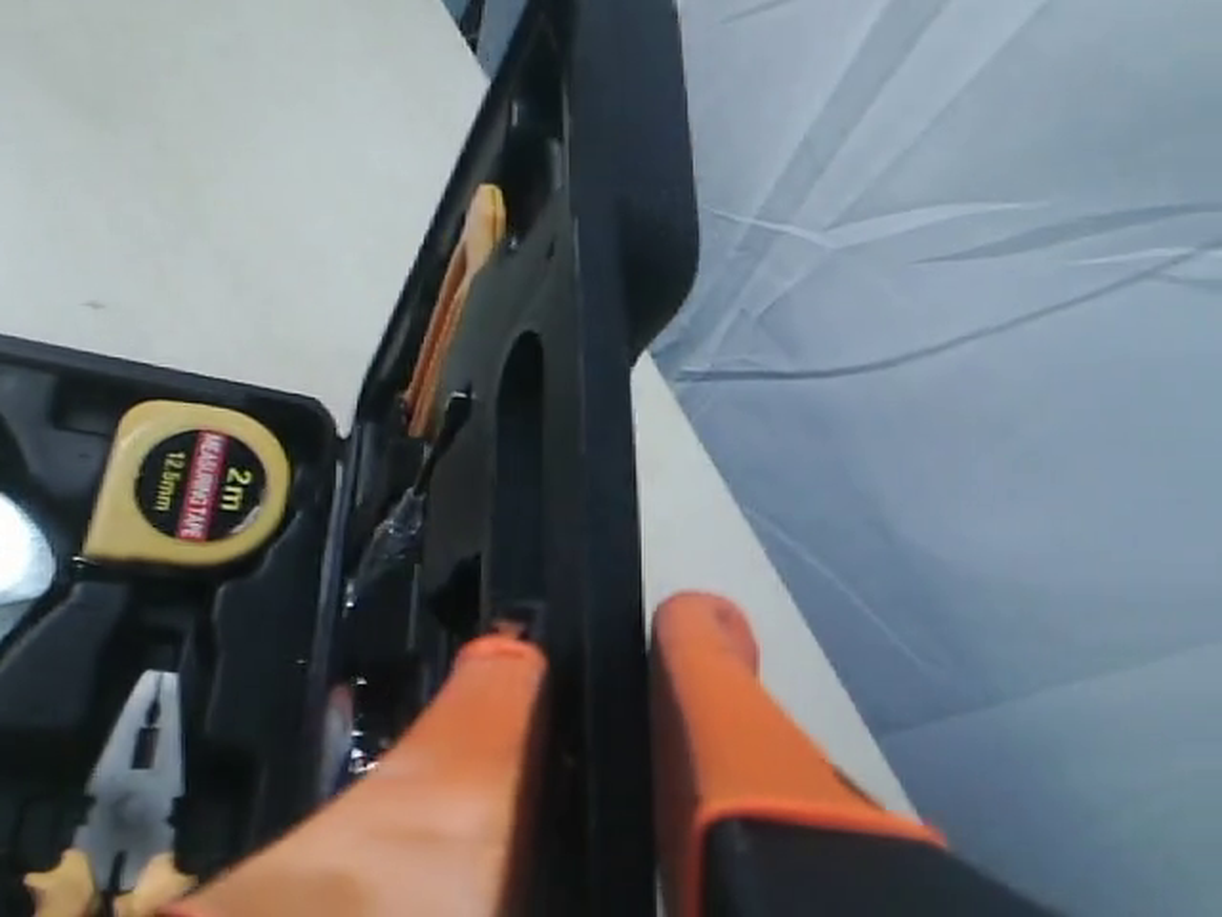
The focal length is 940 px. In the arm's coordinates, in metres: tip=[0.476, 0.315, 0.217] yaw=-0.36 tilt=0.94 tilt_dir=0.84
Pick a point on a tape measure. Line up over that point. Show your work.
Tape measure: pixel (193, 495)
Spot straight below the gripper: (287, 818)
Error right in the image ≈ -0.045 m
Error up in the image ≈ 0.095 m
Image right, in the arm's axes = (cos(yaw), sin(yaw)) = (cos(-0.36), sin(-0.36)) = (0.936, -0.352)
Image up, in the arm's axes = (-sin(yaw), cos(yaw)) = (0.352, 0.936)
Move = error right × image right + error up × image up = -0.045 × (0.936, -0.352) + 0.095 × (0.352, 0.936) = (-0.009, 0.105) m
Target = tip + move = (0.476, 0.315) + (-0.009, 0.105) = (0.467, 0.420) m
Distance to move = √((-0.009)² + 0.105²) = 0.105 m
Already lined up (within 0.02 m)? 0.105 ≥ 0.02, so no
